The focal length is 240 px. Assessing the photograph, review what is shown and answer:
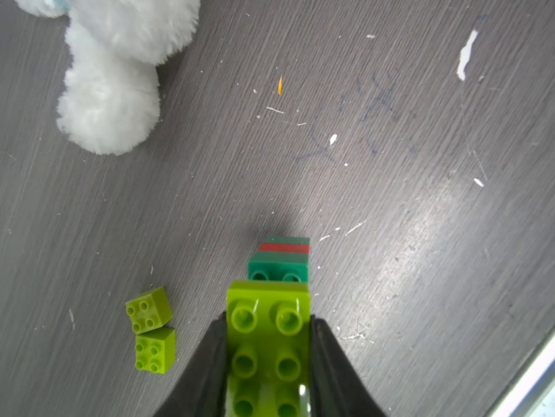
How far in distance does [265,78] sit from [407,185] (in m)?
0.143

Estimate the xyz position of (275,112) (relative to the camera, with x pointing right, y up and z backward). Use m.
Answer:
(-0.002, 0.077, -0.201)

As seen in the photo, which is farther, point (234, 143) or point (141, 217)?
point (141, 217)

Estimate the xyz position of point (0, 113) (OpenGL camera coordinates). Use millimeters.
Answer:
(-311, 99, -242)

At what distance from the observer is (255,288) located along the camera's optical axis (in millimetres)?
81

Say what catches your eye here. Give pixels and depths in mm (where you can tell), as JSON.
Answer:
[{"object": "counter", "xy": [395, 162], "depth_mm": 193}, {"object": "green block", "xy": [280, 268]}]

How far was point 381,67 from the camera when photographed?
0.615 ft

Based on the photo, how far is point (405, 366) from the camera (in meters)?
0.209

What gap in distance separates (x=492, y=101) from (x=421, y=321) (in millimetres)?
167

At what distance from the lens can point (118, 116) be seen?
167mm

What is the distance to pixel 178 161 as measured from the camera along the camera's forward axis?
0.716 feet

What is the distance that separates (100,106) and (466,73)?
26.9 cm

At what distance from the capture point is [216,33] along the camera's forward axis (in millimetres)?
201

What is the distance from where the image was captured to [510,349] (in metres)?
0.197

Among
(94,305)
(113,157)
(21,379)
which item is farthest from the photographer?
(21,379)

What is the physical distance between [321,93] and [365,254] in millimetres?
131

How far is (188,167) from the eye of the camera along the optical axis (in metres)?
0.218

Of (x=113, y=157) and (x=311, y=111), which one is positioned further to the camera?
(x=113, y=157)
